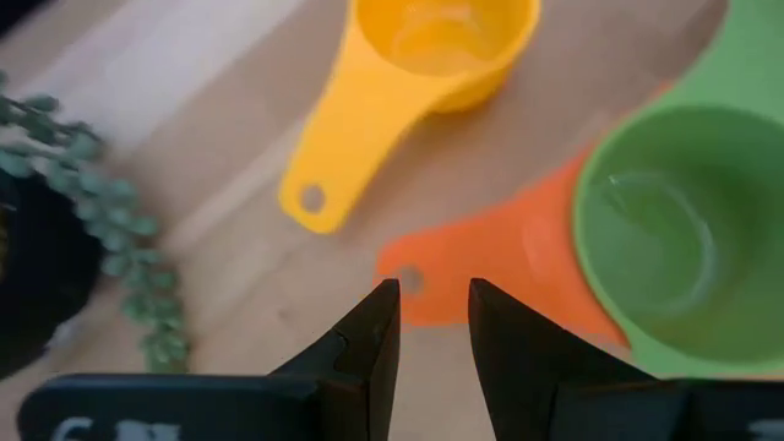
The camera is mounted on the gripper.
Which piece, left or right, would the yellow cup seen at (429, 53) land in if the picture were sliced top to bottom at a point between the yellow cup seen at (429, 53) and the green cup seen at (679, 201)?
left
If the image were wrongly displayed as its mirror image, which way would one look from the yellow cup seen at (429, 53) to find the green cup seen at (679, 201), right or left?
left
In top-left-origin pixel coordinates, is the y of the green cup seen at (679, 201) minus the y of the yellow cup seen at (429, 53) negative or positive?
positive
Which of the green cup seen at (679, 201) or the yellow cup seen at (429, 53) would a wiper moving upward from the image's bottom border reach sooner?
the green cup
